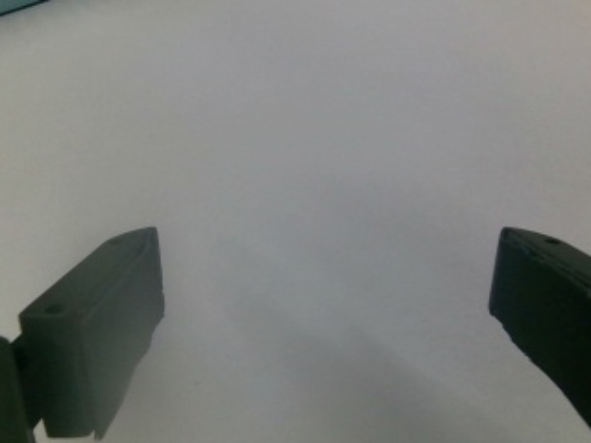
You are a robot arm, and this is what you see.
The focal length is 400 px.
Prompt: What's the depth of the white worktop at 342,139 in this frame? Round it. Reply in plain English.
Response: 21 centimetres, roughly.

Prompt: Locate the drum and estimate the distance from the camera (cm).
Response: I don't see the drum anywhere in the frame.

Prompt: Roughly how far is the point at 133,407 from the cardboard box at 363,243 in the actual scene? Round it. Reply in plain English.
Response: I can't find the cardboard box in this picture.

